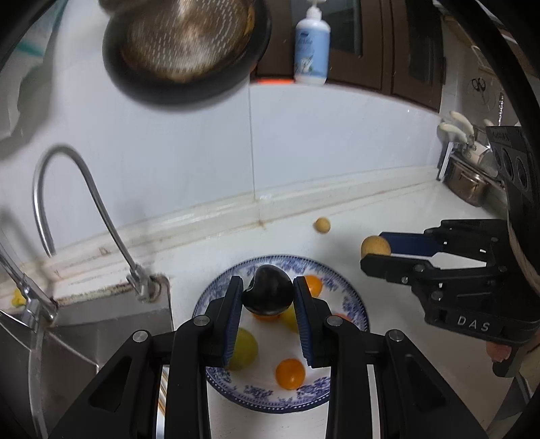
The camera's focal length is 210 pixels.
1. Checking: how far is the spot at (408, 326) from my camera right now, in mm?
Its depth is about 214 mm.
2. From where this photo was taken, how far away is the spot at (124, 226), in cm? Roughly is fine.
I'd estimate 30 cm.
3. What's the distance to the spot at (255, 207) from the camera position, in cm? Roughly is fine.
About 37 cm.
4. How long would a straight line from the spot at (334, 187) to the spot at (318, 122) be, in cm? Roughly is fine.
I'd say 14 cm.
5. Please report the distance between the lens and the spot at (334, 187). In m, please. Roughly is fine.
0.41 m or so.
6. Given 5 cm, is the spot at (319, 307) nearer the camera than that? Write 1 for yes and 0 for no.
0
